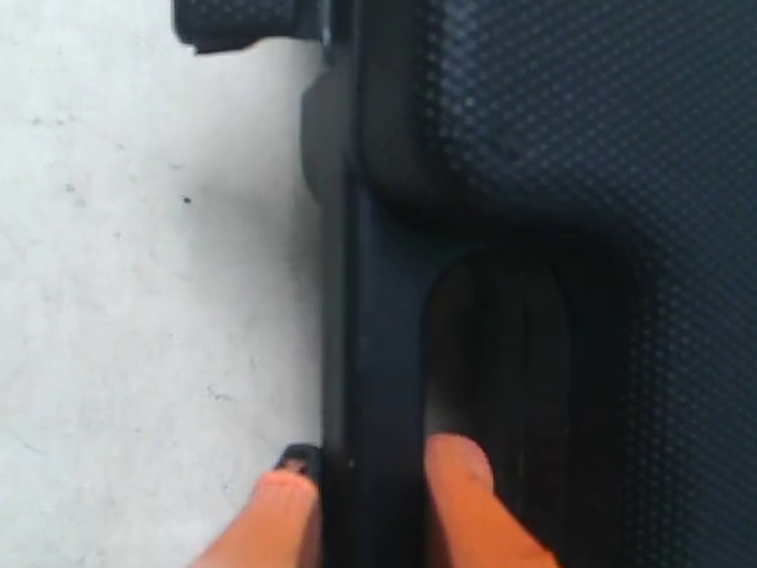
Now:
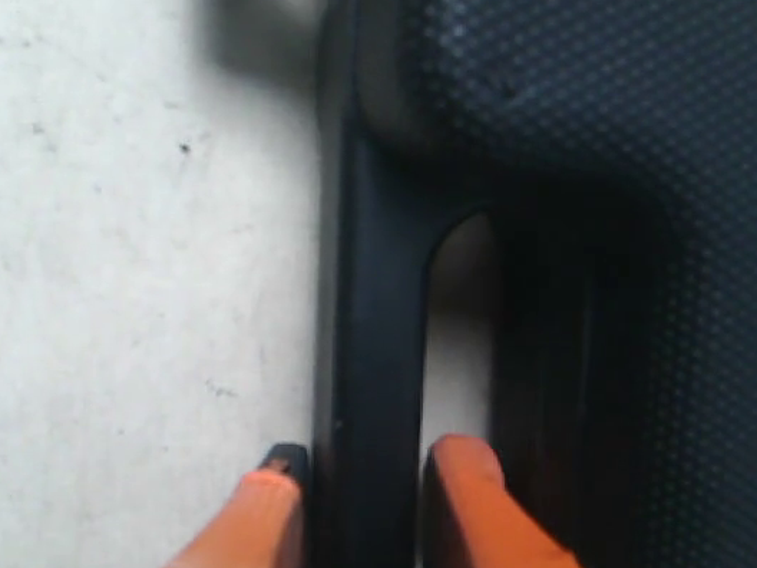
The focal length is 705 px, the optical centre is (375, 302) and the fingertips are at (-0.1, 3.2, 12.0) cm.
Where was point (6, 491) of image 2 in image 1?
[45, 480]
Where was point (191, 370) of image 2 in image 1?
[194, 379]
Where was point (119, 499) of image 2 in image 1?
[137, 487]
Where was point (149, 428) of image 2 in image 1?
[161, 426]
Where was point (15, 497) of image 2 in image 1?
[52, 485]
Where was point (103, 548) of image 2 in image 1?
[125, 528]
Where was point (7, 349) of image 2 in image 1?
[46, 363]
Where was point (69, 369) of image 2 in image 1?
[96, 378]
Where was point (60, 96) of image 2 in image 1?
[88, 162]
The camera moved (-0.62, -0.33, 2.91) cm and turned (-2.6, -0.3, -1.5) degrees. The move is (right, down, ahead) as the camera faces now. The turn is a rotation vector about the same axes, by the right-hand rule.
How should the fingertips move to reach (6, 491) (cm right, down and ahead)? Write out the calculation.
In image 1: (45, 480)
Lens distortion: small
Without the rotation = (45, 480) rotated by (2.6, 0.3, 1.5) degrees = (49, 437)
Disparity in y = 437 - 491 = -54 px
Pixels from centre = 437 - 302 = 135 px
Depth = (focal length * move down - pixels from centre * move ahead) / disparity = (705 * (-0.33) - 135 * 2.91) / (-54) = (-232.65 - 392.85) / (-54) = -625.5 / (-54) = 11.6 cm
Right of the camera = (x - centre x) * depth / focal length = (6 - 375) * 11.6 / 705 = -6.1 cm
Down from the camera = (y - centre y) * depth / focal length = (491 - 302) * 11.6 / 705 = 3.1 cm
From the fingertips = (right, down, depth) - fingertips = (-6.1, 3.1, 11.6) - (-0.1, 3.2, 12.0) = (-6.0, -0.1, -0.4) cm
If I closed now, would that point be between the fingertips? no
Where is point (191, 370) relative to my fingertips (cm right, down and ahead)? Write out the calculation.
In image 1: (194, 379)
Lens distortion: small
Without the rotation = (194, 379) rotated by (2.6, 0.3, 1.5) degrees = (197, 342)
Disparity in y = 342 - 370 = -28 px
Pixels from centre = 342 - 302 = 40 px
Depth = (focal length * move down - pixels from centre * move ahead) / disparity = (705 * (-0.33) - 40 * 2.91) / (-28) = (-232.65 - 116.4) / (-28) = -349.05 / (-28) = 12.5 cm
Right of the camera = (x - centre x) * depth / focal length = (191 - 375) * 12.5 / 705 = -3.3 cm
Down from the camera = (y - centre y) * depth / focal length = (370 - 302) * 12.5 / 705 = 1.2 cm
From the fingertips = (right, down, depth) - fingertips = (-3.3, 1.2, 12.5) - (-0.1, 3.2, 12.0) = (-3.2, -2.0, 0.5) cm
If I closed now, would that point be between the fingertips? maybe
